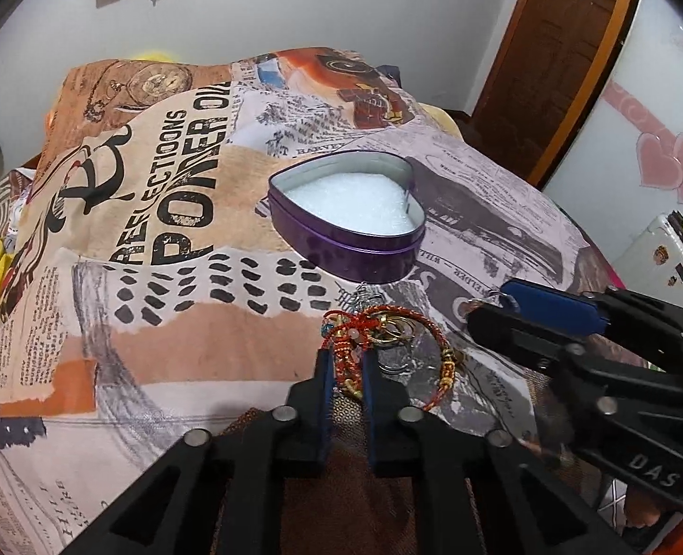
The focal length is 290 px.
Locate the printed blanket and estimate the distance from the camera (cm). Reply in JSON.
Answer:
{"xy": [159, 273], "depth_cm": 14.0}

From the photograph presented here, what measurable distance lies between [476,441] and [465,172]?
0.260 metres

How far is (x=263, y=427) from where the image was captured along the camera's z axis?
0.232ft

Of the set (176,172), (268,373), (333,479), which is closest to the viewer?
(333,479)

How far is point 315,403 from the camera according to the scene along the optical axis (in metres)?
0.085

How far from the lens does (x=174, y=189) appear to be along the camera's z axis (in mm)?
175

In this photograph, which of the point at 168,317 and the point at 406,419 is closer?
the point at 406,419

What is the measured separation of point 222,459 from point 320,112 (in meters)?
0.317

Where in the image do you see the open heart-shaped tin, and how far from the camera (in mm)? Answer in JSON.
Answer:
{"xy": [349, 217], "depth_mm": 166}

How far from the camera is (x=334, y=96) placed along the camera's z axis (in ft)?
1.434

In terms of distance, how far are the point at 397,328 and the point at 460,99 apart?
2.299 meters

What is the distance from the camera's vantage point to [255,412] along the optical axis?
0.312 feet

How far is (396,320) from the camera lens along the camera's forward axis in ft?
0.491

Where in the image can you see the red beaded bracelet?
(355, 347)

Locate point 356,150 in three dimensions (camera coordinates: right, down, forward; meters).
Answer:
(0.011, -0.095, 0.204)

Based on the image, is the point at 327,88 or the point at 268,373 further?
the point at 327,88

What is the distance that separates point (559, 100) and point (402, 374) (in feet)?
6.406

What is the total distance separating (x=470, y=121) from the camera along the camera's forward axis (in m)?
1.834

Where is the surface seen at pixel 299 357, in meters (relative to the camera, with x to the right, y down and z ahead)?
(-0.019, 0.036, 0.128)

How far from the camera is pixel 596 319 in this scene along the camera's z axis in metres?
0.094
